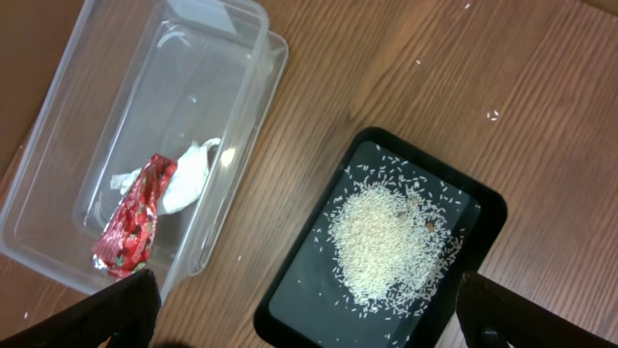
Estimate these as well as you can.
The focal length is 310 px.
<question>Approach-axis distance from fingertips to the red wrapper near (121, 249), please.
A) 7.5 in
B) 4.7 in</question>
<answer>A</answer>
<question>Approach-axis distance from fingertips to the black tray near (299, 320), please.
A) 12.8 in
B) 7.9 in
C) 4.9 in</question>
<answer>B</answer>
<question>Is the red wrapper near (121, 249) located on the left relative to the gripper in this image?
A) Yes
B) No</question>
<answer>A</answer>
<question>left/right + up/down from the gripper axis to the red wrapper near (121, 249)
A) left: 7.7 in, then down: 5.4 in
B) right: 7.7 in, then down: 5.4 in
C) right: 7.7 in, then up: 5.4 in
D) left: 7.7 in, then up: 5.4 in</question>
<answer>A</answer>
